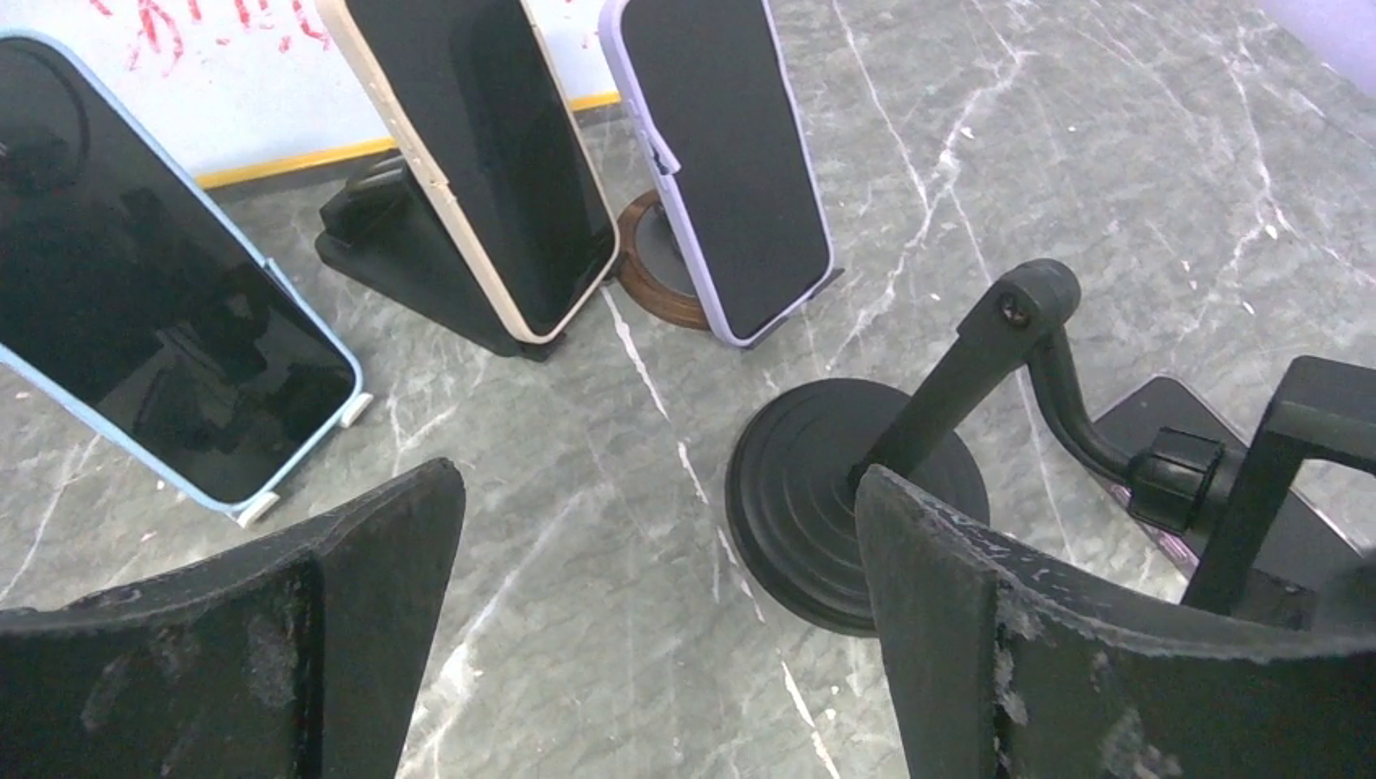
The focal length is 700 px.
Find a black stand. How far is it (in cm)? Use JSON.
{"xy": [385, 242], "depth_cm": 32.5}
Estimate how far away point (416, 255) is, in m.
0.322
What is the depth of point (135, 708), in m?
0.061
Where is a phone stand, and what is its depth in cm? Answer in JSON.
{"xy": [656, 283], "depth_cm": 33.9}
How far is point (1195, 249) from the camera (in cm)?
41.1
